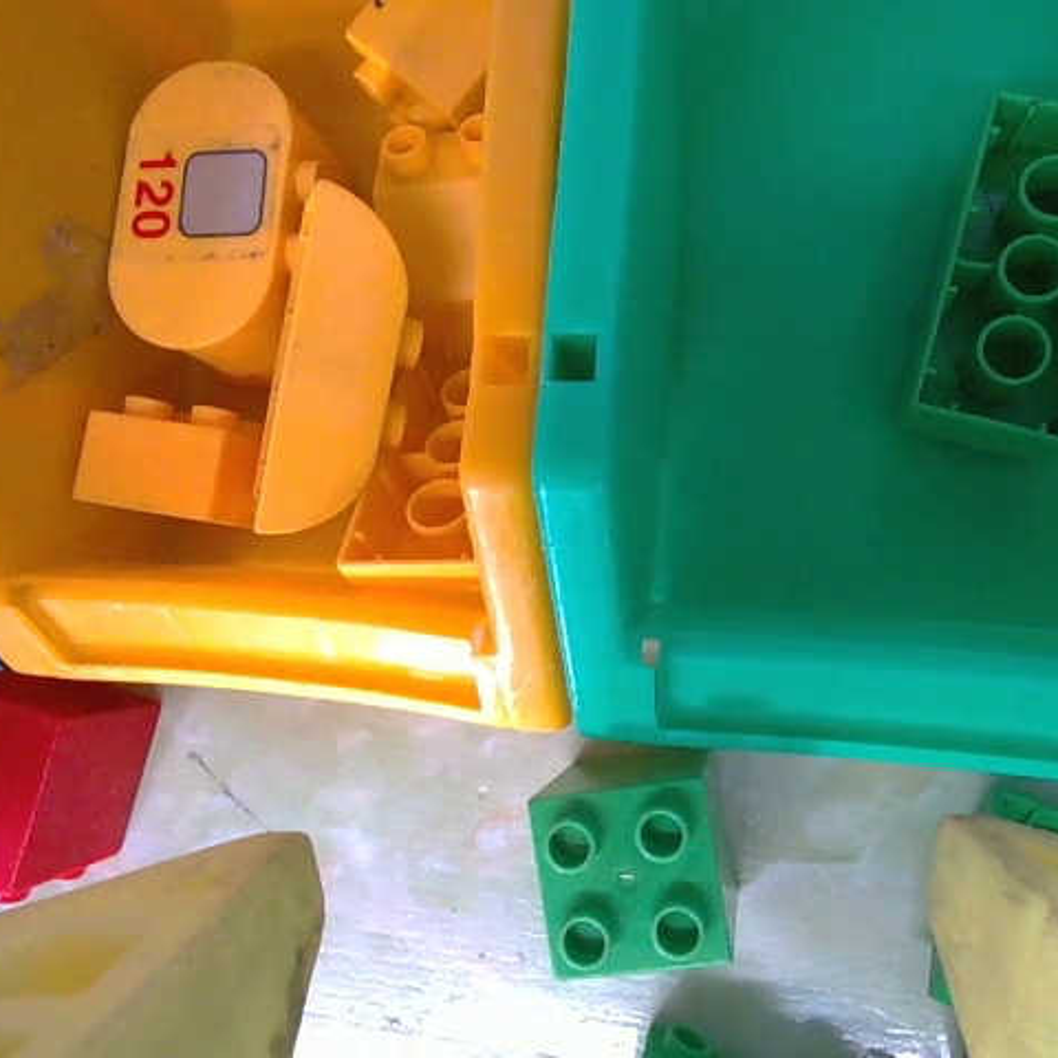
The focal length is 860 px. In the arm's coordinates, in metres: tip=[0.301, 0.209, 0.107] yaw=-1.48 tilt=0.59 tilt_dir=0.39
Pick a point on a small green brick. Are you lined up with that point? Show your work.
Small green brick: at (629, 832)
Where the gripper would land: (686, 781)
Gap right in the picture ≈ -0.011 m
Gap up in the picture ≈ -0.009 m
Picture right, in the arm's axes = (cos(yaw), sin(yaw)) = (cos(-1.48), sin(-1.48)) = (0.091, -0.996)
Picture up, in the arm's axes = (-sin(yaw), cos(yaw)) = (0.996, 0.091)
Move = gap right × picture right + gap up × picture up = -0.011 × (0.091, -0.996) + (-0.009) × (0.996, 0.091) = (-0.010, 0.010) m
Target = tip + move = (0.301, 0.209) + (-0.010, 0.010) = (0.291, 0.219) m
Distance to move = √((-0.010)² + 0.010²) = 0.014 m
Lined up (within 0.02 m)? 0.014 < 0.02, so yes
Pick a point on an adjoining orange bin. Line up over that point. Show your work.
Adjoining orange bin: at (20, 98)
Where the gripper would land: (686, 781)
Gap right in the picture ≈ -0.118 m
Gap up in the picture ≈ 0.129 m
Picture right, in the arm's axes = (cos(yaw), sin(yaw)) = (cos(-1.48), sin(-1.48)) = (0.091, -0.996)
Picture up, in the arm's axes = (-sin(yaw), cos(yaw)) = (0.996, 0.091)
Move = gap right × picture right + gap up × picture up = -0.118 × (0.091, -0.996) + 0.129 × (0.996, 0.091) = (0.118, 0.129) m
Target = tip + move = (0.301, 0.209) + (0.118, 0.129) = (0.419, 0.338) m
Distance to move = √(0.118² + 0.129²) = 0.175 m
Lined up before moving (within 0.02 m)? 0.175 ≥ 0.02, so no
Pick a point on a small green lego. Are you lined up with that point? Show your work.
Small green lego: at (1034, 281)
Where the gripper would land: (686, 781)
Gap right in the picture ≈ 0.069 m
Gap up in the picture ≈ 0.091 m
Picture right, in the arm's axes = (cos(yaw), sin(yaw)) = (cos(-1.48), sin(-1.48)) = (0.091, -0.996)
Picture up, in the arm's axes = (-sin(yaw), cos(yaw)) = (0.996, 0.091)
Move = gap right × picture right + gap up × picture up = 0.069 × (0.091, -0.996) + 0.091 × (0.996, 0.091) = (0.097, -0.060) m
Target = tip + move = (0.301, 0.209) + (0.097, -0.060) = (0.398, 0.149) m
Distance to move = √(0.097² + (-0.060)²) = 0.114 m
Lined up (within 0.02 m)? 0.114 ≥ 0.02, so no
